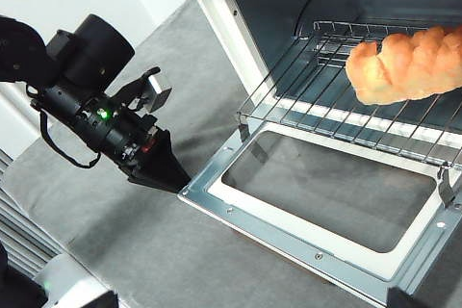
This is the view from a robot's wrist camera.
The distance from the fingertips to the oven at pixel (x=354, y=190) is 35.9 centimetres.
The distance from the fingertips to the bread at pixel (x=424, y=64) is 30.3 centimetres.
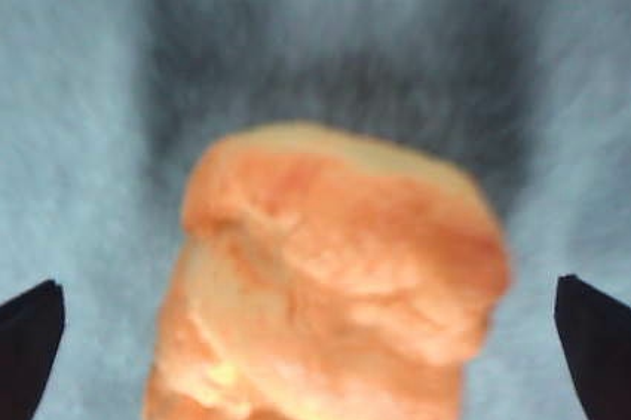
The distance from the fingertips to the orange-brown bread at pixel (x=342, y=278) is 2.0 centimetres.
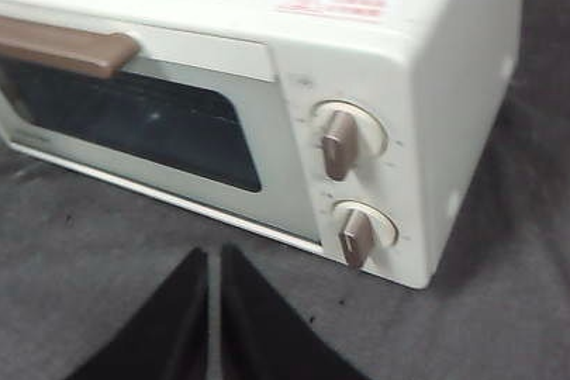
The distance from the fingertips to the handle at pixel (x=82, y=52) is 23.0 centimetres.
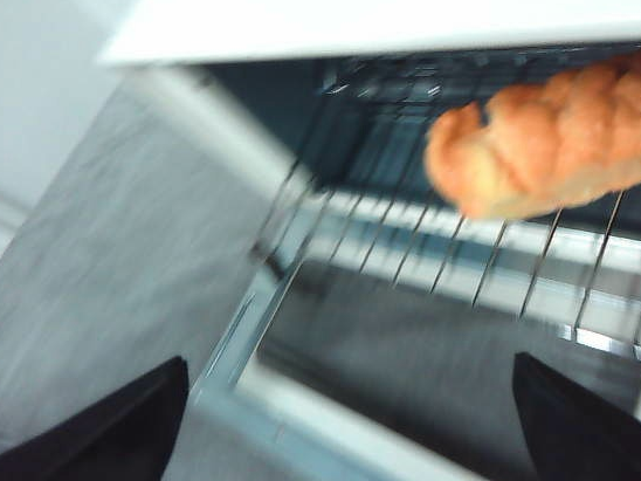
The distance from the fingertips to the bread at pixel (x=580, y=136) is 14.0 centimetres.
